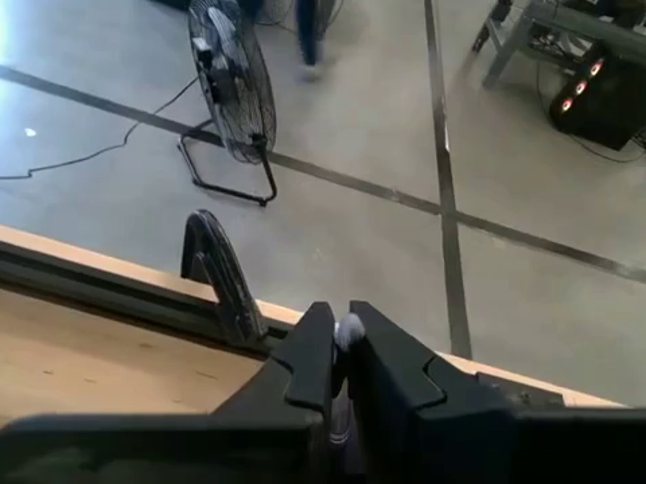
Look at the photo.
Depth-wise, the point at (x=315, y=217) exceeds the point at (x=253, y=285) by 0.29 m.
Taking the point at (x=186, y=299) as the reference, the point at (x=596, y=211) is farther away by 2.04 m.
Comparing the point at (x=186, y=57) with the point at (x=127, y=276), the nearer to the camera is the point at (x=127, y=276).
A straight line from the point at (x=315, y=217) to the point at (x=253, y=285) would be 0.41 m long.
